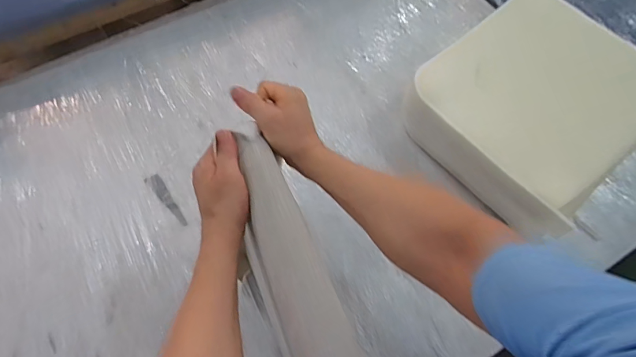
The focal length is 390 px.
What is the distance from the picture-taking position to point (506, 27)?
2.917 ft

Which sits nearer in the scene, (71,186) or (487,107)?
(487,107)

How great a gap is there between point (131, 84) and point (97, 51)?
20.1cm

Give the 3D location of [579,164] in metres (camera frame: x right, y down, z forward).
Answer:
(0.593, -0.035, 0.889)

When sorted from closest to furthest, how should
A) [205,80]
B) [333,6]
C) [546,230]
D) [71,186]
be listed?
[546,230]
[71,186]
[205,80]
[333,6]

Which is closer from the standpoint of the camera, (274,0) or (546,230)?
(546,230)

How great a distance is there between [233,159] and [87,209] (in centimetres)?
61.6

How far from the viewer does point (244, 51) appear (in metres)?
1.095

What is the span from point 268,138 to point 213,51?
0.723 metres

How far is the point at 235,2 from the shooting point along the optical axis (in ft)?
3.897

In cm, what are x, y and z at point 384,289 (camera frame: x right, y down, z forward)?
(14.0, 23.2, 84.0)

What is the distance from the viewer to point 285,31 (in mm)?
1134

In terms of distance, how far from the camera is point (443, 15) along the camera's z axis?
44.62 inches

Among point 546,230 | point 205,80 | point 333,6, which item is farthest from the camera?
point 333,6

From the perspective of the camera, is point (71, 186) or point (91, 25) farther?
point (91, 25)

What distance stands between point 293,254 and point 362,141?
0.602 m

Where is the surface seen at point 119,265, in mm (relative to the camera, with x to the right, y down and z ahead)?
(-430, 187, 856)

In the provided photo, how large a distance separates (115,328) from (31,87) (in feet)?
2.370

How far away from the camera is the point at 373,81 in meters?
1.041

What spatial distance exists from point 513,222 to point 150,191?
2.675 ft

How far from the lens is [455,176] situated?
3.012 feet

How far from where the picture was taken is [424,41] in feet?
3.597

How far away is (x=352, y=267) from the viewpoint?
33.39 inches
